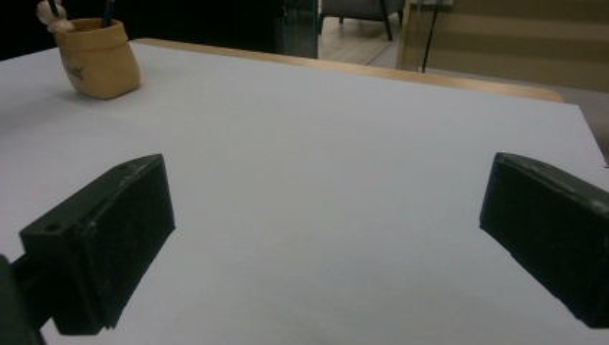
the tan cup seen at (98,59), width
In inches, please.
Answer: 3.1
